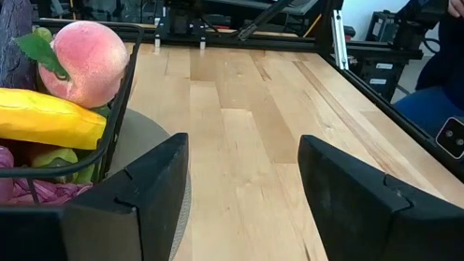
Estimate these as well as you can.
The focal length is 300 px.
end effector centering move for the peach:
12.0 cm to the left, 0.5 cm up
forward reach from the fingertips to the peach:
15.9 cm
